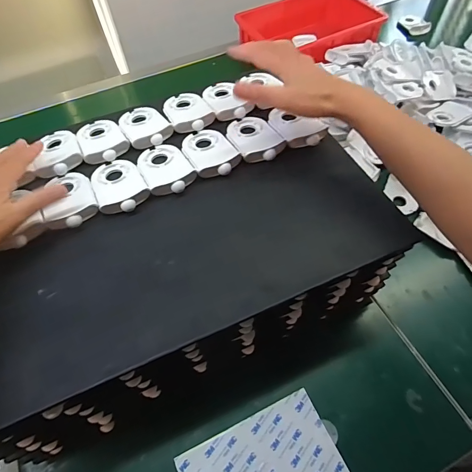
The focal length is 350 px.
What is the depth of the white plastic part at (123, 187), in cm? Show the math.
Opposite edges: (94, 195), (143, 179)
Physical span ≈ 6.0 cm
Span in pixels = √((143 - 94)² + (195 - 179)²) = 52 px
Depth = focal length · physical span / span in pixels = 350 · 6.0 / 52 = 40.4 cm
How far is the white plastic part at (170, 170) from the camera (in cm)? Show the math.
Opposite edges: (155, 147), (180, 192)
Physical span ≈ 6.4 cm
Span in pixels = √((180 - 155)² + (192 - 147)²) = 51 px
Depth = focal length · physical span / span in pixels = 350 · 6.4 / 51 = 43.9 cm
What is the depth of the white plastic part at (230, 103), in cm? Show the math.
Opposite edges: (212, 85), (241, 118)
Physical span ≈ 6.2 cm
Span in pixels = √((241 - 212)² + (118 - 85)²) = 44 px
Depth = focal length · physical span / span in pixels = 350 · 6.2 / 44 = 49.3 cm
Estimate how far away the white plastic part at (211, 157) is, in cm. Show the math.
Opposite edges: (190, 134), (228, 174)
Physical span ≈ 7.0 cm
Span in pixels = √((228 - 190)² + (174 - 134)²) = 55 px
Depth = focal length · physical span / span in pixels = 350 · 7.0 / 55 = 44.5 cm
